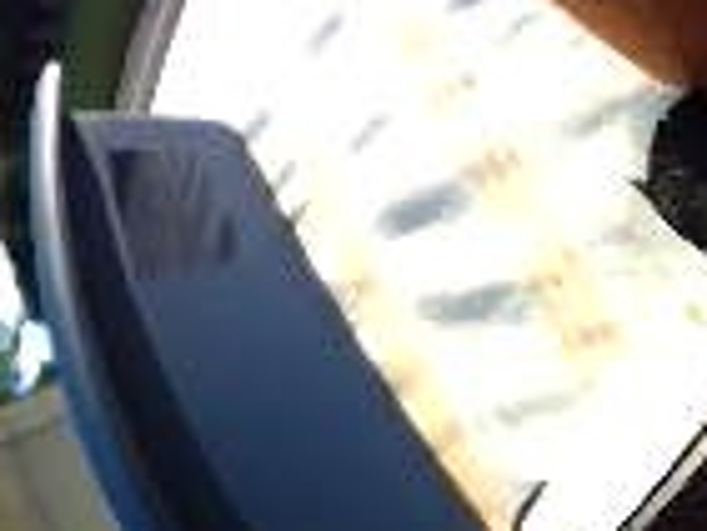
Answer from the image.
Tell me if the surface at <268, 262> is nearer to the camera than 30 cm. yes
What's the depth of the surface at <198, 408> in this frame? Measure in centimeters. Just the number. 9.7
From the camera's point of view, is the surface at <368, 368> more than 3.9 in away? yes
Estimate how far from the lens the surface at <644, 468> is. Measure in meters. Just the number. 0.070
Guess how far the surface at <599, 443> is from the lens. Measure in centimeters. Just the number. 7.9
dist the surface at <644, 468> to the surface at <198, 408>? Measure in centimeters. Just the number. 11.9
